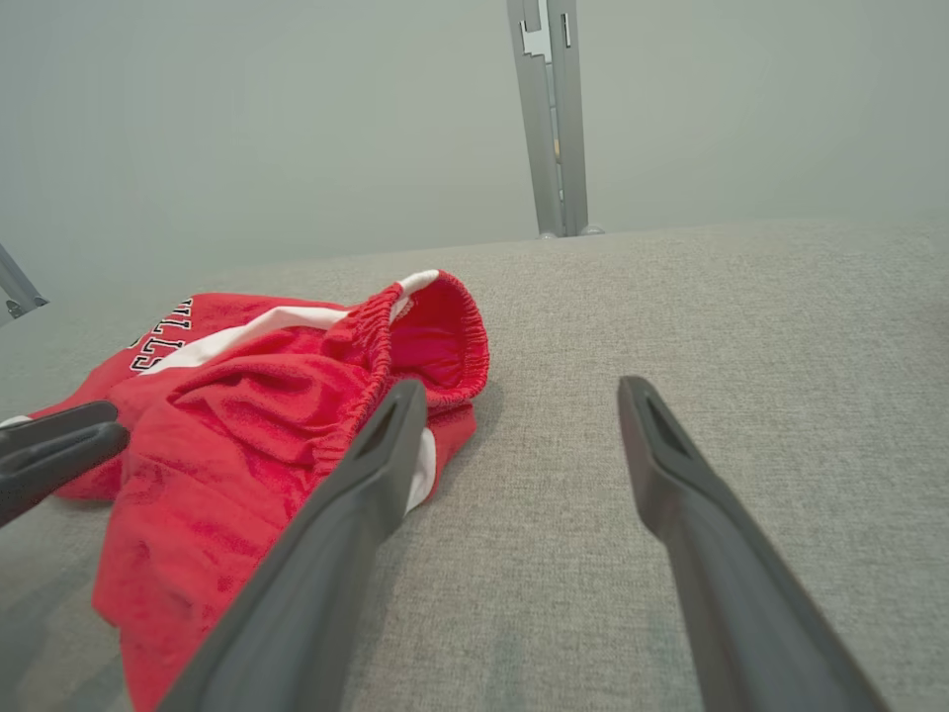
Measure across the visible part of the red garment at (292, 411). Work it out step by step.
Actual size ≈ 15.5 cm
Edges: (102, 554), (462, 284)
Size in pixels = √((462 − 102)² + (554 − 284)²) = 450 px
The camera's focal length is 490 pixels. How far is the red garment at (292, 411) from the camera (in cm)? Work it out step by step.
Depth = focal length × actual size ÷ size in pixels = 490 × 15.5 ÷ 450 = 16.9 cm
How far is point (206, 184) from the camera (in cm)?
74.0
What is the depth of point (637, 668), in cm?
14.4
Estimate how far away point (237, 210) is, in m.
0.76
